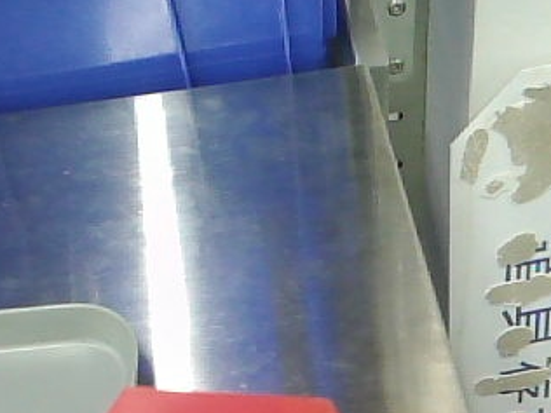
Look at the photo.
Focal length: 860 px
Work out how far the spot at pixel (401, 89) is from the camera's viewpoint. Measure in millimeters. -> 728mm.
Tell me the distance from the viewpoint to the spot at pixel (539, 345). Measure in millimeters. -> 1007mm.
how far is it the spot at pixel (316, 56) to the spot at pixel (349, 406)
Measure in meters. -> 0.278m.
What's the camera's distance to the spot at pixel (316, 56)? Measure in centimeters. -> 55.8cm.
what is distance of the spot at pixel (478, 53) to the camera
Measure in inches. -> 30.8in.
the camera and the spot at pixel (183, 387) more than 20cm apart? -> Yep.
